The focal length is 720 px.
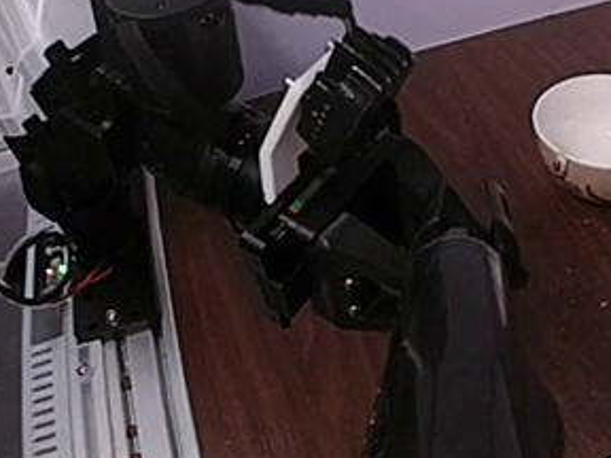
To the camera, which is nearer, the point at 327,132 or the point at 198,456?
the point at 327,132

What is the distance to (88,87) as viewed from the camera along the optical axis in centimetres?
37.2

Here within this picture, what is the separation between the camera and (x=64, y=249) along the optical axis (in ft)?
1.990

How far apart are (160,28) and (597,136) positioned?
0.390 metres

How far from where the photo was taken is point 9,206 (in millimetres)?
669

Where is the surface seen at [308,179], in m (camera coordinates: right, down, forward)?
(0.001, -0.021, 0.305)

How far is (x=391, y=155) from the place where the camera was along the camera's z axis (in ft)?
1.009

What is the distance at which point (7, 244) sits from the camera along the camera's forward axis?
63.1 centimetres

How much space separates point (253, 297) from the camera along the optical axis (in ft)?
1.761

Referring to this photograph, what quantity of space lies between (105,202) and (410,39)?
0.416m

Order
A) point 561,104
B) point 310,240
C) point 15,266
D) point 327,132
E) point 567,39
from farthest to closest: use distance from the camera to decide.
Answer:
point 567,39
point 15,266
point 561,104
point 310,240
point 327,132

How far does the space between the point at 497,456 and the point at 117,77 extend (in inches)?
11.58

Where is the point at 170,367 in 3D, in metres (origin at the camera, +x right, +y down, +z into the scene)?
(-0.097, 0.099, 0.505)

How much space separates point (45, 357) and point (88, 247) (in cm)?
9.3

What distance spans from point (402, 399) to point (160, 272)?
46.8cm

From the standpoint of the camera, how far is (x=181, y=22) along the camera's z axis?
0.955ft

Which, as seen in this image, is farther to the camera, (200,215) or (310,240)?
(200,215)

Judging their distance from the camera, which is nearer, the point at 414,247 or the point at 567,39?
the point at 414,247

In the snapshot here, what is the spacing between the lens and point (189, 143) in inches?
13.46

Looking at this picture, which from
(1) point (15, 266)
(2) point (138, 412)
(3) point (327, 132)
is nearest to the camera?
(3) point (327, 132)

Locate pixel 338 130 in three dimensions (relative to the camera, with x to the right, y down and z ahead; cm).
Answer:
(1.2, -3.6, 25.9)

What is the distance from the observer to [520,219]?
21.11 inches

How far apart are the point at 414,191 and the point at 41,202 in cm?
31.9
